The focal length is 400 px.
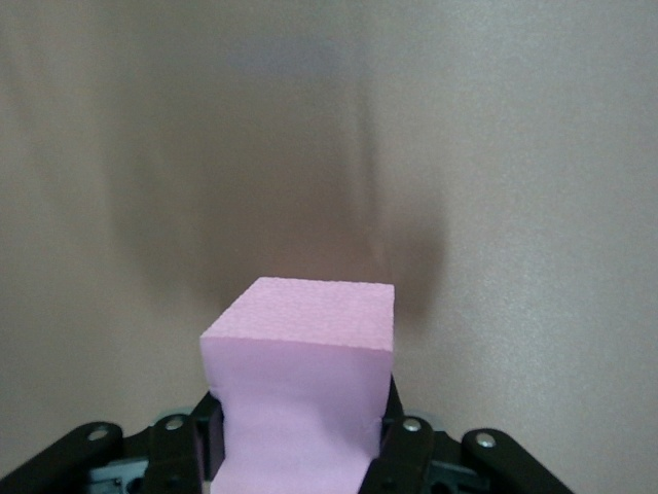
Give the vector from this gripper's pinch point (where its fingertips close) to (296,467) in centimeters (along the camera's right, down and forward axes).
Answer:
(-0.1, 0.7, -3.8)

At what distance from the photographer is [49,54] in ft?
0.56

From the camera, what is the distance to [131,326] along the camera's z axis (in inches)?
7.63

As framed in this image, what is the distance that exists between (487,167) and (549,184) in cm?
2.4

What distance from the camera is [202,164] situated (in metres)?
0.17

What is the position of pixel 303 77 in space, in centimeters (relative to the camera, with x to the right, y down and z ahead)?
(-1.1, -6.8, 15.6)

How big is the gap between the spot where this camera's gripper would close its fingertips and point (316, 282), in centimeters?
5.0

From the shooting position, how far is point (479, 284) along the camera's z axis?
0.530ft

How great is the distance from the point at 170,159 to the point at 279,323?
9.5cm

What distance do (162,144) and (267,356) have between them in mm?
109

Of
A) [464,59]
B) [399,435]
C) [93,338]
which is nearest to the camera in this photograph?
[399,435]

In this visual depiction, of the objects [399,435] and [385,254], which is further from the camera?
[385,254]

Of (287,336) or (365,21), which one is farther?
(365,21)

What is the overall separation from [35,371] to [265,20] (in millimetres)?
210

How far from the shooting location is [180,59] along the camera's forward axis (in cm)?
16.2

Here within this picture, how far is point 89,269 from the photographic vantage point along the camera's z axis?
0.19m

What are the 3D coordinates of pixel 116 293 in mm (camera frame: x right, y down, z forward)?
(-104, 20, 191)

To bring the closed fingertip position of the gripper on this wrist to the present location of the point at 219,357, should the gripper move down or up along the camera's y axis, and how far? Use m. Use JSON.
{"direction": "up", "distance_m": 0.030}

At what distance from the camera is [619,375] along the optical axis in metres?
0.16

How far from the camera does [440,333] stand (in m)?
0.17

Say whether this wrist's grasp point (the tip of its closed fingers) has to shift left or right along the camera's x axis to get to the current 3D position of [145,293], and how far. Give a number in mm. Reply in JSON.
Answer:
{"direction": "left", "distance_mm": 78}

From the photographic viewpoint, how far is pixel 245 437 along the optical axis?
0.412ft

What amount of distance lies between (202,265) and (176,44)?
9.2 centimetres

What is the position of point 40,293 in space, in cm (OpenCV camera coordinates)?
(-14.7, 2.1, 19.9)

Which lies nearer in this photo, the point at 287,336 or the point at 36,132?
the point at 287,336

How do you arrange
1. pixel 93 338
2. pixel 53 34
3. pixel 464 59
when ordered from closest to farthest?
pixel 464 59 < pixel 53 34 < pixel 93 338

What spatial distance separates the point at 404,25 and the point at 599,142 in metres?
0.08
